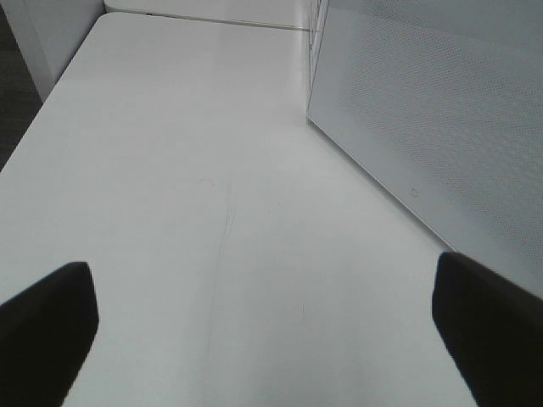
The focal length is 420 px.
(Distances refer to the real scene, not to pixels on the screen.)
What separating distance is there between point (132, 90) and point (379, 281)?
40.2 cm

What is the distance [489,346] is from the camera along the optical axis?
0.097 meters

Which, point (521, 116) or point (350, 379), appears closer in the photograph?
point (521, 116)

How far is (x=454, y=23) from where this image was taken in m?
0.325

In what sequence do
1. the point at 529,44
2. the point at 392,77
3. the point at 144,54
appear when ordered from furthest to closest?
the point at 144,54 > the point at 392,77 > the point at 529,44

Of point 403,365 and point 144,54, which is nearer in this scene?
point 403,365

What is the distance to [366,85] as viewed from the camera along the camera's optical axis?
431 mm

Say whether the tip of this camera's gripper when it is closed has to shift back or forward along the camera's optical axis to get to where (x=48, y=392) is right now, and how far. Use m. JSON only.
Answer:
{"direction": "back", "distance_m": 0.024}

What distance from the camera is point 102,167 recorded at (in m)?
0.475

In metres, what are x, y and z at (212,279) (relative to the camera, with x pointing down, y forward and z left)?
(0.088, 0.392, 0.054)

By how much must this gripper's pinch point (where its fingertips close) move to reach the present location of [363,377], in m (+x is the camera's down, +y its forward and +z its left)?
(0.125, 0.222, -0.076)

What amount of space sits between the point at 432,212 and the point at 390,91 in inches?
5.04

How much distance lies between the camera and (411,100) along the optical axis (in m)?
0.390

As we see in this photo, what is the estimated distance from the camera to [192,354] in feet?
1.135

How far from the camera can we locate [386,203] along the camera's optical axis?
0.468 meters

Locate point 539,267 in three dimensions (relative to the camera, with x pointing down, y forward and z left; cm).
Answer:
(6.7, 34.4, -21.9)

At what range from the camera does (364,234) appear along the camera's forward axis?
437 millimetres

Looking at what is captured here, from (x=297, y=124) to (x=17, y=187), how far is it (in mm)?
329

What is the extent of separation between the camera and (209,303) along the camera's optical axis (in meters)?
0.376

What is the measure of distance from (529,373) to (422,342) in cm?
31.1

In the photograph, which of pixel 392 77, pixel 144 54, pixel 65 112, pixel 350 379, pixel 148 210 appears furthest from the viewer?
pixel 144 54

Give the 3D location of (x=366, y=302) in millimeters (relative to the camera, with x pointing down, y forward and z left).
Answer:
(108, 387, -88)

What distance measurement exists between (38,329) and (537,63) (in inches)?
12.67

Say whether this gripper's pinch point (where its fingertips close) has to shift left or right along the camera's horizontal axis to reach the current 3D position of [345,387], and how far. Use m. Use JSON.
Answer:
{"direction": "right", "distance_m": 0.061}

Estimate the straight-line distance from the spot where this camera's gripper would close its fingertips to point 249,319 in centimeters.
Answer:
26.3

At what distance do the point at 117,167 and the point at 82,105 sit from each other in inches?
4.91

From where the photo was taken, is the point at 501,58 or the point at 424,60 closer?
the point at 501,58
